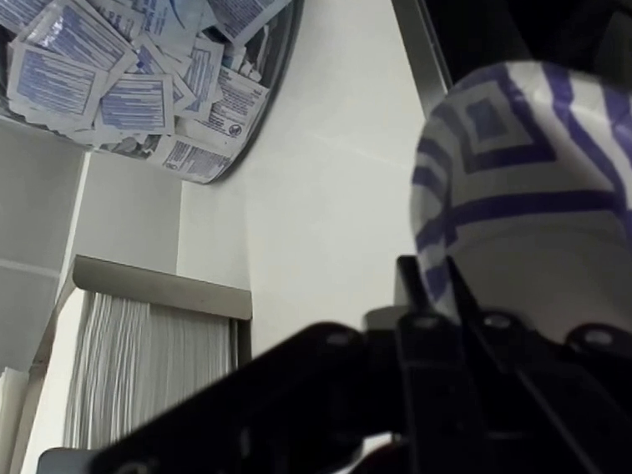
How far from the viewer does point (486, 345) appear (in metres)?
0.121

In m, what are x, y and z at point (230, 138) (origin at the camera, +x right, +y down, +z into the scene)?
(-0.067, -0.077, 0.476)

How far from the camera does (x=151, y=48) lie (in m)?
0.423

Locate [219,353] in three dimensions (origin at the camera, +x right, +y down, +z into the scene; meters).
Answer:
(-0.059, 0.071, 0.375)

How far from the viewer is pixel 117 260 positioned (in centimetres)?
58.0

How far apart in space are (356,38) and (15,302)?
0.368 metres

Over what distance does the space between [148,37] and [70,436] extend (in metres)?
0.264

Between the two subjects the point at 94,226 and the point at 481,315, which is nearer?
the point at 481,315

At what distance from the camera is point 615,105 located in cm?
14.6

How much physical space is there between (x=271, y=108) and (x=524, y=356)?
0.385m

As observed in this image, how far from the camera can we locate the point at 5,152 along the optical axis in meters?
0.603

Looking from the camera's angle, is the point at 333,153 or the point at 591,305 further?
the point at 333,153

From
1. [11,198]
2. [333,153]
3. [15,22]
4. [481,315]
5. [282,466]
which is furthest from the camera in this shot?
[11,198]

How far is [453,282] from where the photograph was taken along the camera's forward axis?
14.8 centimetres

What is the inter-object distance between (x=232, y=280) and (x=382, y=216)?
0.190 metres

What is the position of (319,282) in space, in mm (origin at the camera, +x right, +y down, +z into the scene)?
(2, 24, 327)

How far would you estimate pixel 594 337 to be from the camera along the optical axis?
121 mm

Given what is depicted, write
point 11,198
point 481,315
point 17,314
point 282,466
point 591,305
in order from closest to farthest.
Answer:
point 282,466 → point 481,315 → point 591,305 → point 17,314 → point 11,198

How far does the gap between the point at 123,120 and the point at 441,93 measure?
0.273m

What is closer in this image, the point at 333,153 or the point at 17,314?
the point at 333,153

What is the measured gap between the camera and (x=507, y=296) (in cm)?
17.3

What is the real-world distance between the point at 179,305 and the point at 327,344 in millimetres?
274

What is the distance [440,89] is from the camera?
10.48 inches
